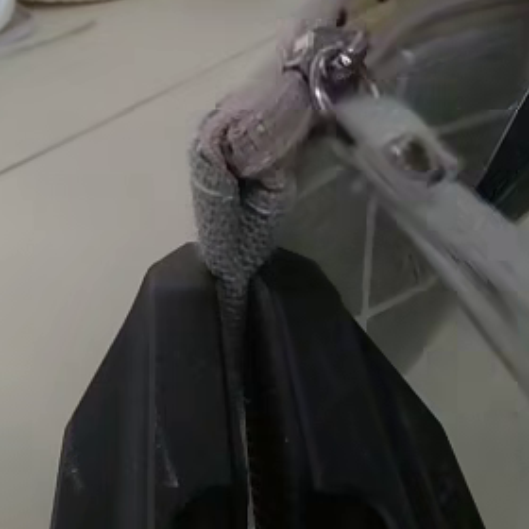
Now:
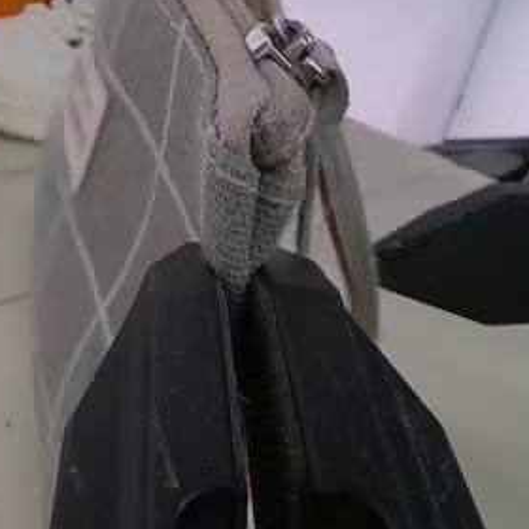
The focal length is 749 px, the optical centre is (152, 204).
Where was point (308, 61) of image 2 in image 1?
on the gripper
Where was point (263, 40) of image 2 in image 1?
on the gripper
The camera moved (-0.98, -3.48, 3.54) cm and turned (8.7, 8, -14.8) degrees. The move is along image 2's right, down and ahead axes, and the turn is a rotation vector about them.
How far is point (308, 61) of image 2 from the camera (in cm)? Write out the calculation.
In image 1: it moves with the camera, so can't triangulate
Depth by eye ≈ 9.5 cm
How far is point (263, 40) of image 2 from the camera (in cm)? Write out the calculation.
In image 1: it moves with the camera, so can't triangulate
Depth by eye ≈ 10.0 cm
